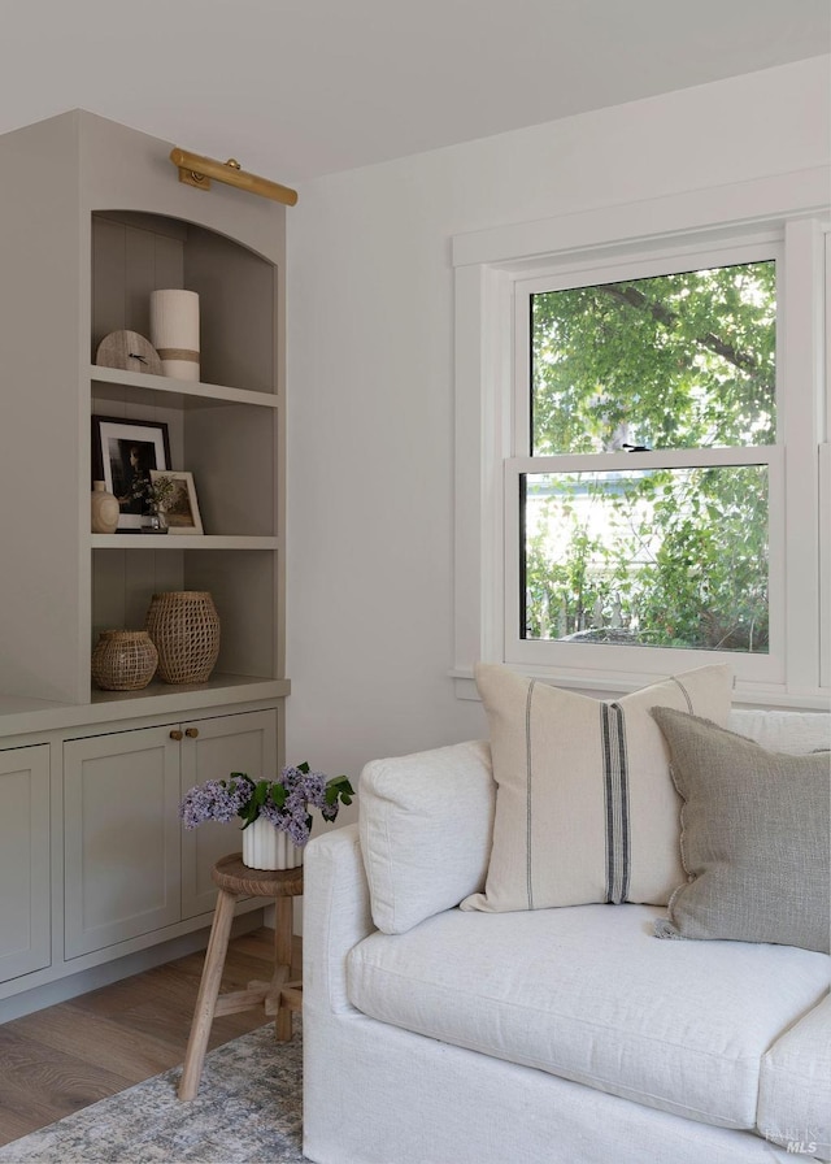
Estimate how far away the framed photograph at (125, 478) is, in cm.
354.3
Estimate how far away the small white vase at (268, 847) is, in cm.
262.1
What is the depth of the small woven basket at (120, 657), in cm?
331.8
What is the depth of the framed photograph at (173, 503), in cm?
369.5
